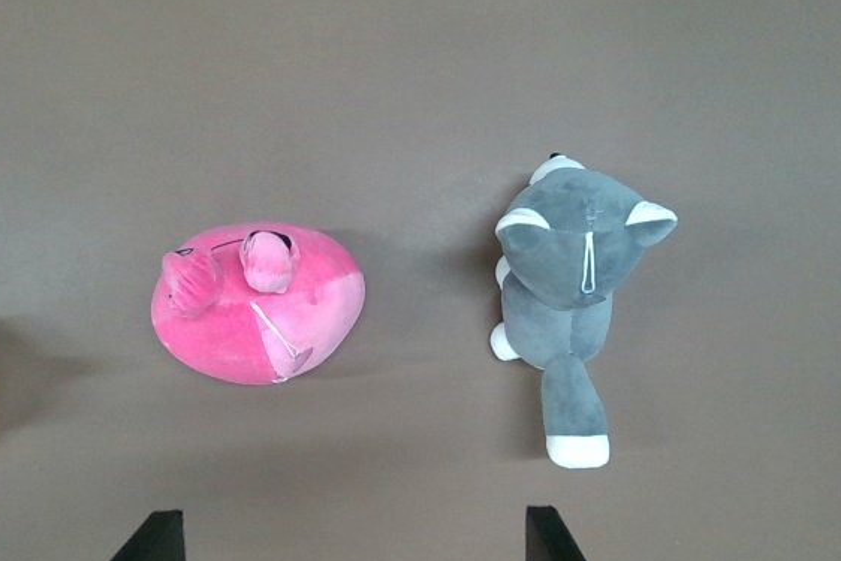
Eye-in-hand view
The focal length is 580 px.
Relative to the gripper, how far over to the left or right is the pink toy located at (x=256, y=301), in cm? From here, 9.4 cm to the left.
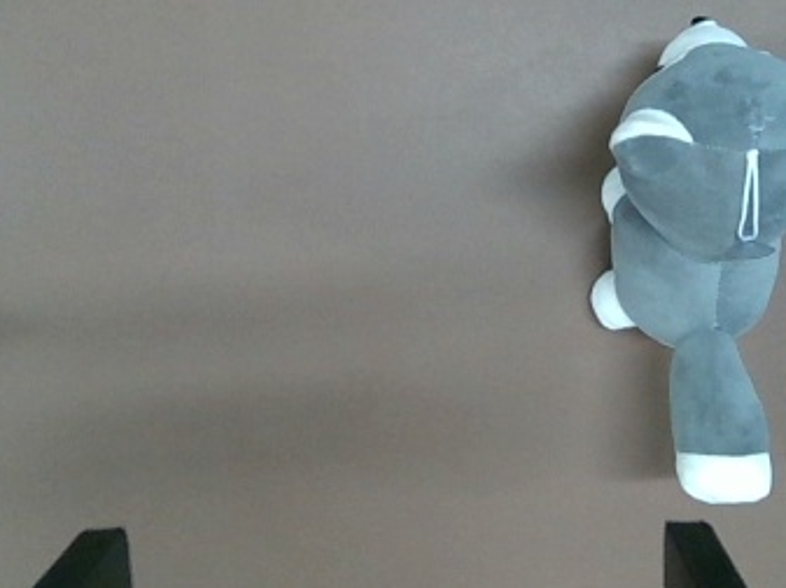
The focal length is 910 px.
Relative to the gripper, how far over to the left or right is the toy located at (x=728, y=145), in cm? From here, 15.0 cm to the right.
